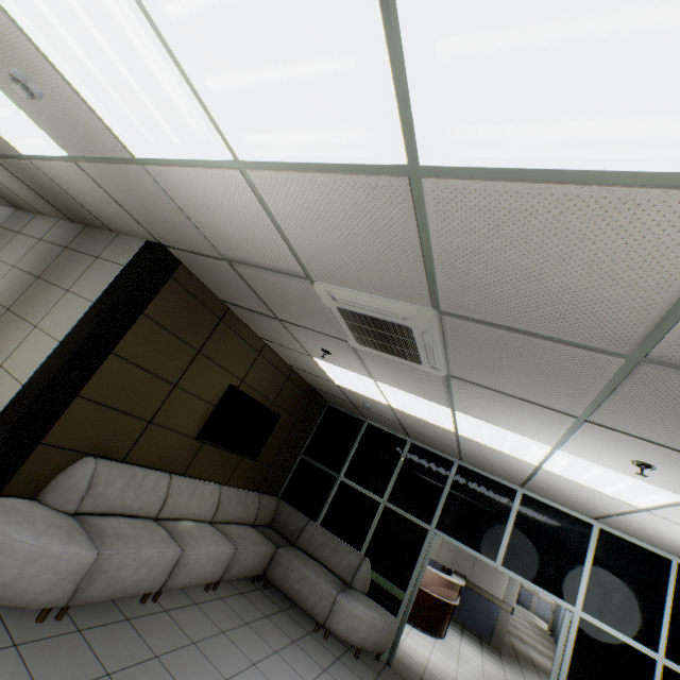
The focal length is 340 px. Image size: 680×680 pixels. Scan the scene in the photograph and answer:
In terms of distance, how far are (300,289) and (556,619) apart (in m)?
23.0

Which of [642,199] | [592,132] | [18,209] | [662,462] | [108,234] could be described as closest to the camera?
[592,132]

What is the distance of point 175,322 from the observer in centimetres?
399

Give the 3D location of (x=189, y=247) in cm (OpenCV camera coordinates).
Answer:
(-144, -89, 326)

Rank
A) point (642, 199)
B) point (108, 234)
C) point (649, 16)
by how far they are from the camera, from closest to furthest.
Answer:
1. point (649, 16)
2. point (642, 199)
3. point (108, 234)

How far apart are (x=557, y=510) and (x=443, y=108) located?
6.42 m

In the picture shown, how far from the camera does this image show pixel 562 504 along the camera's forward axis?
529 cm

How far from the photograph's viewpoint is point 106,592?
125 inches

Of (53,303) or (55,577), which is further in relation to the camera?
(53,303)

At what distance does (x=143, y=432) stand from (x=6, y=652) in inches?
77.4

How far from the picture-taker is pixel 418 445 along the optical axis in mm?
6629

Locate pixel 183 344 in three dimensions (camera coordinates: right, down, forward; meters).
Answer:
(-1.91, 0.06, 4.15)

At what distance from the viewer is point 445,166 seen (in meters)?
1.25

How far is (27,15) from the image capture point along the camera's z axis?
63.1 inches

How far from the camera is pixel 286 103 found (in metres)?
1.34

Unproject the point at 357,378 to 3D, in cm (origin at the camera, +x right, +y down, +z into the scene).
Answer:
(24, 52, 459)

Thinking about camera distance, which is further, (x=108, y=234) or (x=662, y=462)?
(x=108, y=234)

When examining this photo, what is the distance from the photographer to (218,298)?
4395 mm

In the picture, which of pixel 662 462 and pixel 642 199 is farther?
pixel 662 462

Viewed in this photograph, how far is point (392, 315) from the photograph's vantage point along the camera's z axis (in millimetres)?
2359

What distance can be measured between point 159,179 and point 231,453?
427 cm

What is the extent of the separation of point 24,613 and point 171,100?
402 centimetres

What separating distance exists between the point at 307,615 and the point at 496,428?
4.41m
